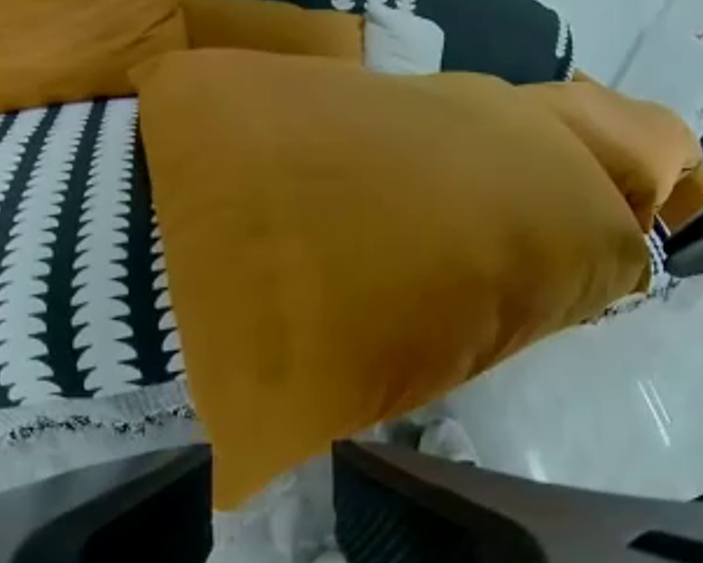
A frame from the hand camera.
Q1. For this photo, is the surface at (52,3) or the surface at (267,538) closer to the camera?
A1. Going with the surface at (52,3).

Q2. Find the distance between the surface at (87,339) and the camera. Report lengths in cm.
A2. I'd estimate 20.7cm.

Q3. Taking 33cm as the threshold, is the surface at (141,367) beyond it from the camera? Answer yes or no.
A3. No

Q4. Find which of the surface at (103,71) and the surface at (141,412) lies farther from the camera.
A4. The surface at (103,71) lies farther out.

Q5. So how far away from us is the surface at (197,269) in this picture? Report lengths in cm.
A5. 19.1cm.

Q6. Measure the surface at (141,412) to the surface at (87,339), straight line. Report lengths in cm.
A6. That's roughly 7.5cm.

